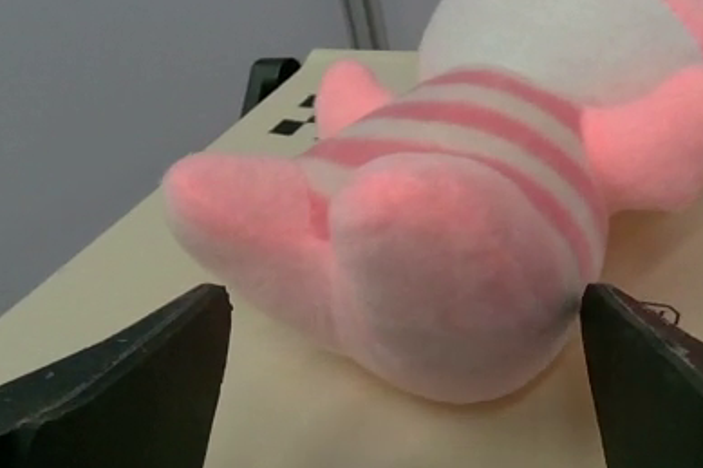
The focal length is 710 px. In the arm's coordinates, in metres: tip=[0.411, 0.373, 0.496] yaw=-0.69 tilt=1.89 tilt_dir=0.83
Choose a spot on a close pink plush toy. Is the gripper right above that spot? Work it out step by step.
Close pink plush toy: at (429, 241)
Spot straight below the gripper: (430, 428)
Gap right in the picture ≈ 0.009 m
Gap up in the picture ≈ -0.015 m, after correcting for the viewing angle (in raw pixels, the point is above the landing spot)
Picture right, in the arm's axes = (cos(yaw), sin(yaw)) = (cos(-0.69), sin(-0.69)) = (0.771, -0.637)
Picture up, in the arm's axes = (-sin(yaw), cos(yaw)) = (0.637, 0.771)
Move = gap right × picture right + gap up × picture up = 0.009 × (0.771, -0.637) + (-0.015) × (0.637, 0.771) = (-0.003, -0.017) m
Target = tip + move = (0.411, 0.373) + (-0.003, -0.017) = (0.408, 0.356) m
Length of the move = √((-0.003)² + (-0.017)²) = 0.017 m
Lined up (within 0.02 m)? 0.017 < 0.02, so yes
